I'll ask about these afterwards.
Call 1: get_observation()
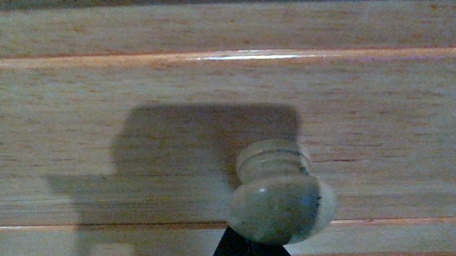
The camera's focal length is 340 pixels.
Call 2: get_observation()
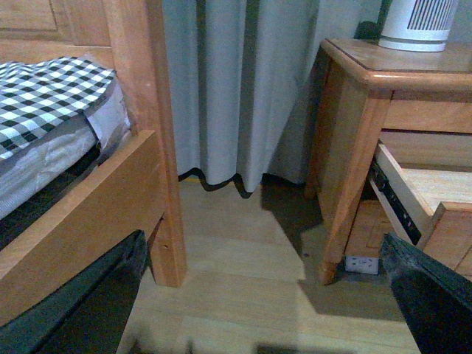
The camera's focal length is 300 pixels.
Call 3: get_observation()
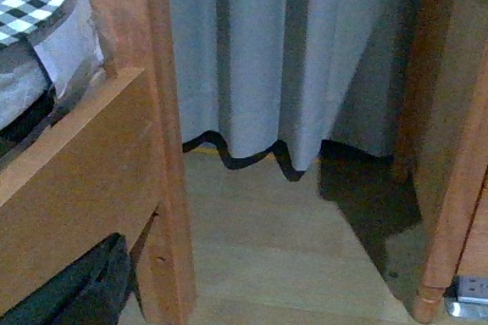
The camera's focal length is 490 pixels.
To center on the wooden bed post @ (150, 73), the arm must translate left.
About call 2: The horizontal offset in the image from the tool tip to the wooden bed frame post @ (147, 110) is 14.4 cm to the left.
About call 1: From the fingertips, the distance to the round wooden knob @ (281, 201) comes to 3.2 cm.
